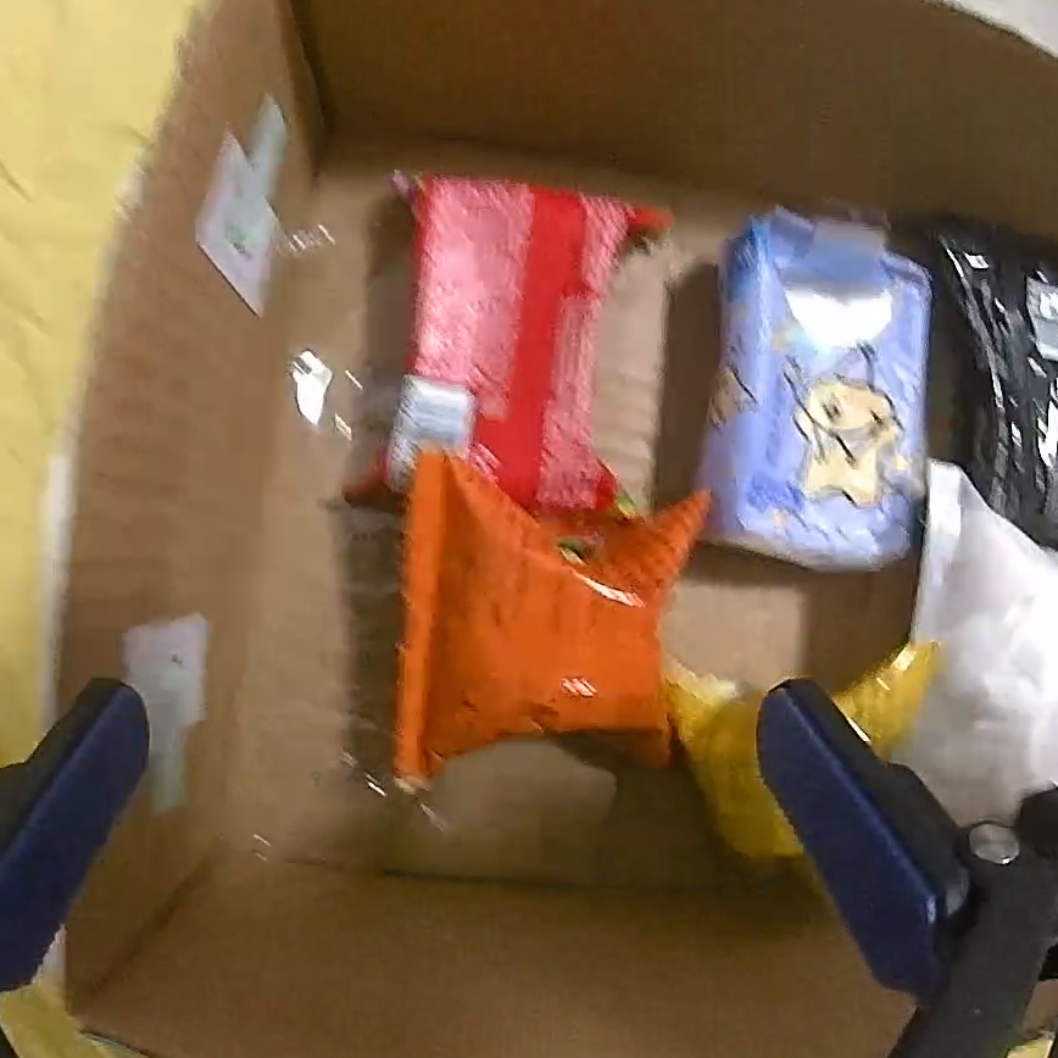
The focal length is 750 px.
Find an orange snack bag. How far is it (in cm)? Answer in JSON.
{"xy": [527, 635], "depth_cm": 19.9}
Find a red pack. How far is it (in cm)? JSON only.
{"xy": [513, 266], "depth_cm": 21.9}
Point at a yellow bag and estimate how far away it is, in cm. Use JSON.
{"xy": [717, 712], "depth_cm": 21.1}
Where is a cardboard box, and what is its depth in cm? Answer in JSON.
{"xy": [330, 926], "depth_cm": 19.1}
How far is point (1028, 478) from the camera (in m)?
0.21
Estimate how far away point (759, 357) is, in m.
0.23
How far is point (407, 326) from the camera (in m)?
0.25
